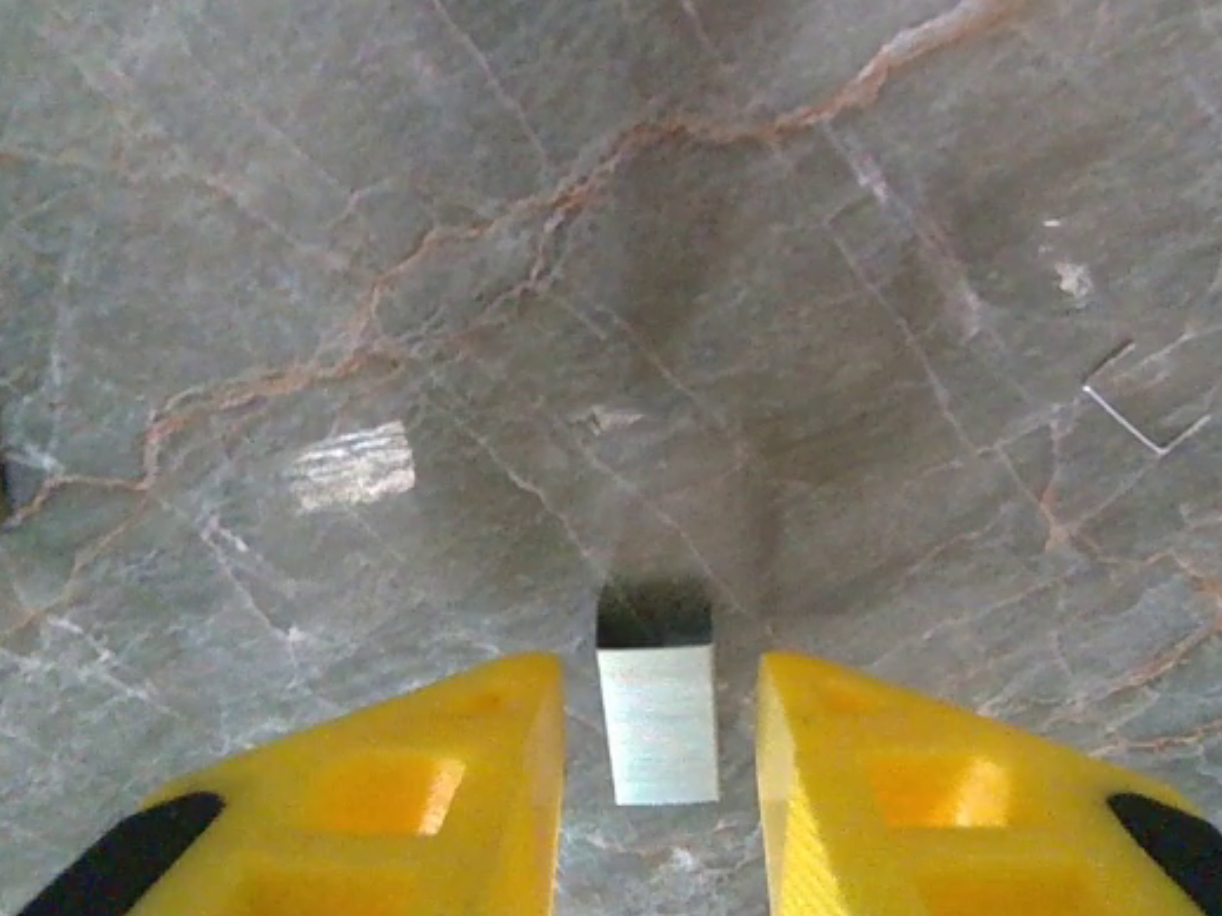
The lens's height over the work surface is 3 inches.
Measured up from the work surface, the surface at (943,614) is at 0 inches.
